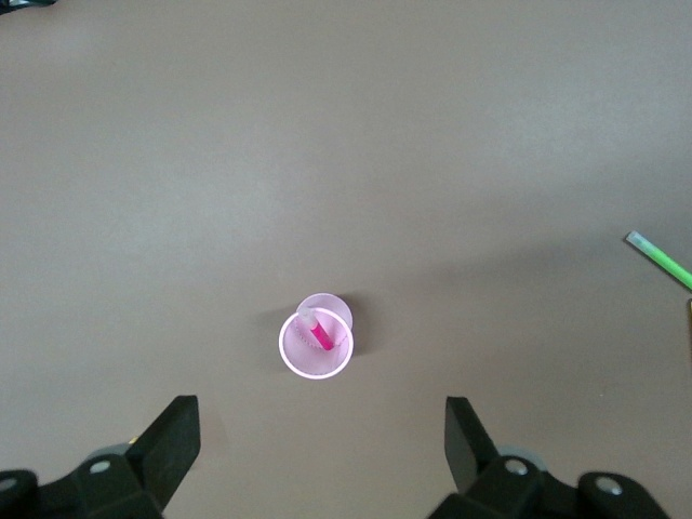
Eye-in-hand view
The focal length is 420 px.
Prompt: Give the pixel coordinates of a pink cup.
Response: column 287, row 354

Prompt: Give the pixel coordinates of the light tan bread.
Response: no light tan bread in view

Prompt: lateral delta fingertips to the pink marker at column 319, row 328
Answer in meters. No need to be exact. Count right as positive.
Response: -0.03

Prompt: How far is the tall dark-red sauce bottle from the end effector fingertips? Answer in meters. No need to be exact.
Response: can't see any tall dark-red sauce bottle

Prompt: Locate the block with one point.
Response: not in frame

